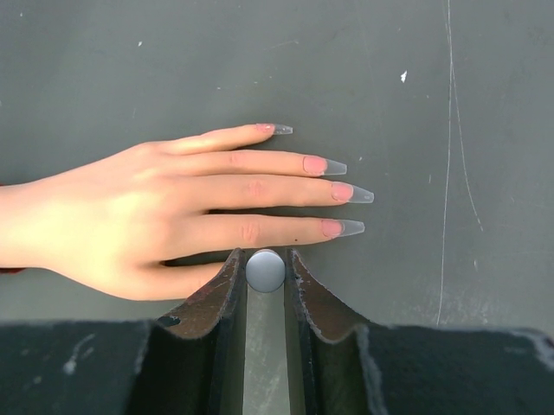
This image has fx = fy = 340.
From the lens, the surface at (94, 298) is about 20.2 cm away.
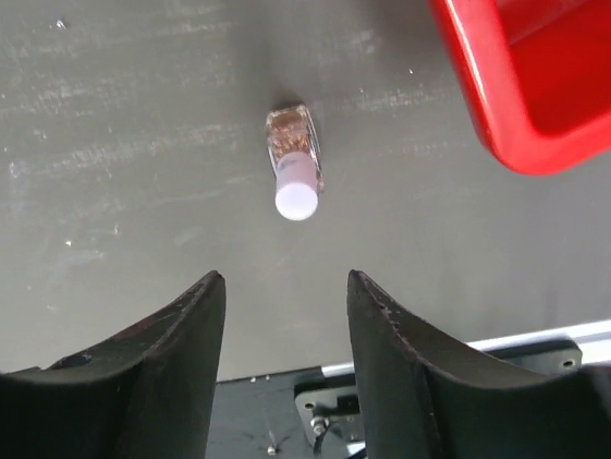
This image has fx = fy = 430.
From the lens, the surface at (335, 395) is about 30.8 cm away.
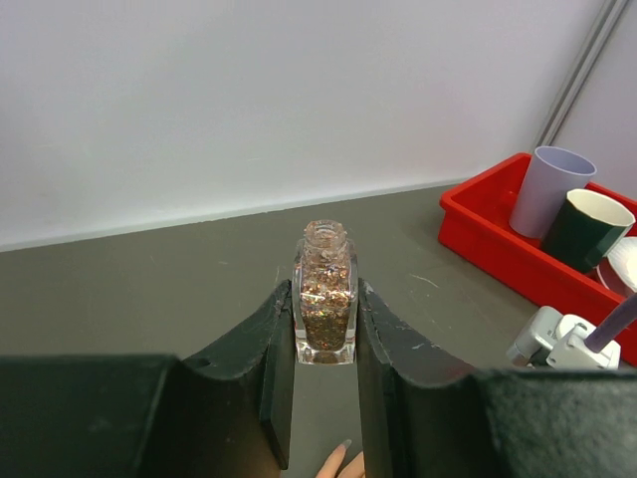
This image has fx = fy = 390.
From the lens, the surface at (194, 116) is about 50.0 cm away.
